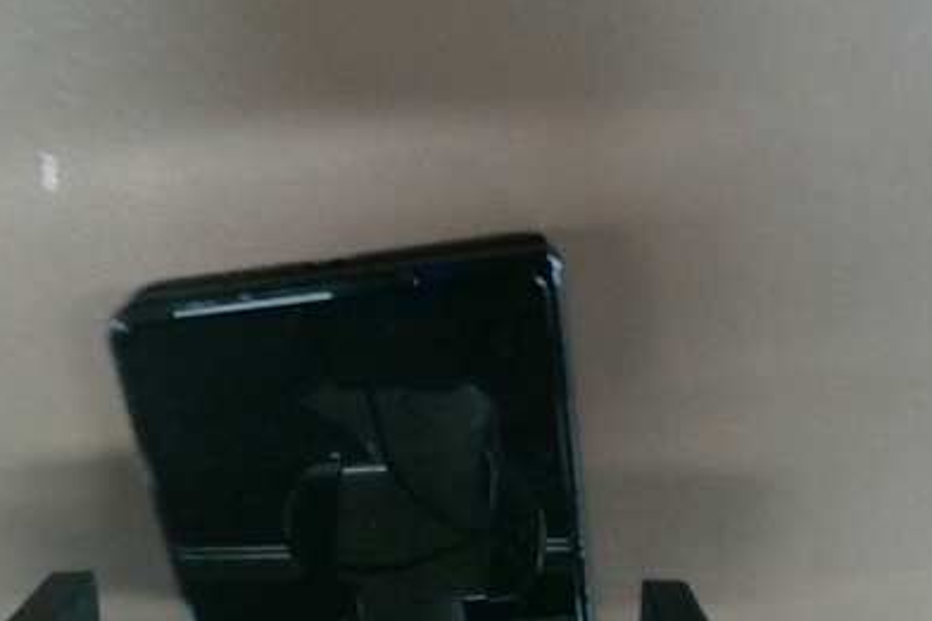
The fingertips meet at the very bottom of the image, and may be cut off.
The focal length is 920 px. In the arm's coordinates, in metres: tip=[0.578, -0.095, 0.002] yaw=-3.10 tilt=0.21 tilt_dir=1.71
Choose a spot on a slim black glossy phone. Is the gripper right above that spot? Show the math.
Slim black glossy phone: at (362, 548)
Spot straight below the gripper: (378, 600)
Gap right in the picture ≈ -0.002 m
Gap up in the picture ≈ 0.013 m
Picture right, in the arm's axes = (cos(yaw), sin(yaw)) = (cos(-3.10), sin(-3.10)) = (-0.999, -0.042)
Picture up, in the arm's axes = (-sin(yaw), cos(yaw)) = (0.042, -0.999)
Move = gap right × picture right + gap up × picture up = -0.002 × (-0.999, -0.042) + 0.013 × (0.042, -0.999) = (0.003, -0.013) m
New position = tip + move = (0.578, -0.095) + (0.003, -0.013) = (0.581, -0.108) m
Length of the move = √(0.003² + (-0.013)²) = 0.013 m
Lined up (within 0.02 m)? 0.013 < 0.02, so yes
